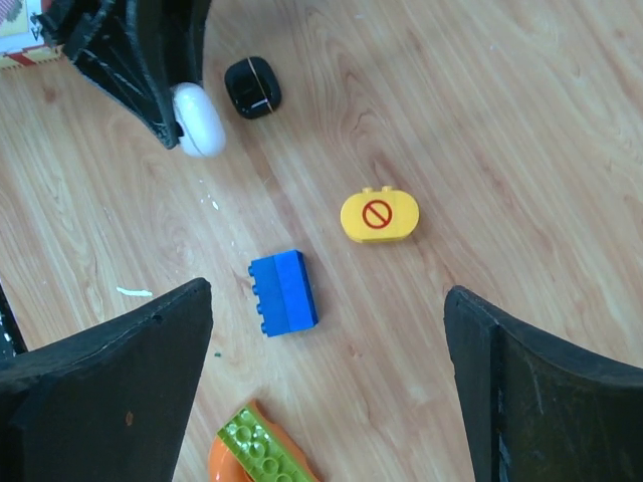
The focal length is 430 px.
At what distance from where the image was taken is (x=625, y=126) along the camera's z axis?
1.189 ft

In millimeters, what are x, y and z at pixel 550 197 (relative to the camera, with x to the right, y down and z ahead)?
(200, -38, 364)

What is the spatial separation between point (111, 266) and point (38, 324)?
8.5cm

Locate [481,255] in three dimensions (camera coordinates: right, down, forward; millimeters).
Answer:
(139, 13, 366)

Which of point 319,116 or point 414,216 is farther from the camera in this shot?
point 319,116

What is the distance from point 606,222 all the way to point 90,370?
40.1cm

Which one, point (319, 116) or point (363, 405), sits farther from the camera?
point (319, 116)

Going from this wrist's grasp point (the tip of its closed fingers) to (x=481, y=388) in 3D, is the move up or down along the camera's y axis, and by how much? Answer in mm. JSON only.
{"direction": "down", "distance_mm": 20}

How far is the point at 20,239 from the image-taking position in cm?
41.4

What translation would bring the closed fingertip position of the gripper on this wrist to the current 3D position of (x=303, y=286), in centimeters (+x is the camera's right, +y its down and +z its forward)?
(-1.6, 2.0, 20.0)

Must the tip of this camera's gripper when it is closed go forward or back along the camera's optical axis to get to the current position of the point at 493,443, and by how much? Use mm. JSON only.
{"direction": "back", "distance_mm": 53}

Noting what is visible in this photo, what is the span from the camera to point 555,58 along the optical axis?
1.228 feet

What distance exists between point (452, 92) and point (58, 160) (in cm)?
37.2

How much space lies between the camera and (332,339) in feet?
1.23

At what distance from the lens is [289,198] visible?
1.278ft

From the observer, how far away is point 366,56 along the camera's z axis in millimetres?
394

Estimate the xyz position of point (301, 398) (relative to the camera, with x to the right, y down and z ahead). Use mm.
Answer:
(-16, 135, 372)

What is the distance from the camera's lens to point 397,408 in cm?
36.3

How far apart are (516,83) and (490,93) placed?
2.5 centimetres

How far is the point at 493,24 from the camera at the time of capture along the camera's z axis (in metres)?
0.38

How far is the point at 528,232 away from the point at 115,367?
35.5cm

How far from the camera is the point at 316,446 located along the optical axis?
36.7cm

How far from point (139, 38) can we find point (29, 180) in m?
0.25

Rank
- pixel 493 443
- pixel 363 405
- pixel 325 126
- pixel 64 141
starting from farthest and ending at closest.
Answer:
pixel 64 141, pixel 325 126, pixel 363 405, pixel 493 443

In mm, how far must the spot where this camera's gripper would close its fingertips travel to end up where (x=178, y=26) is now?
227

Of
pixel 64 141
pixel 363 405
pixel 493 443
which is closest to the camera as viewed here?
pixel 493 443
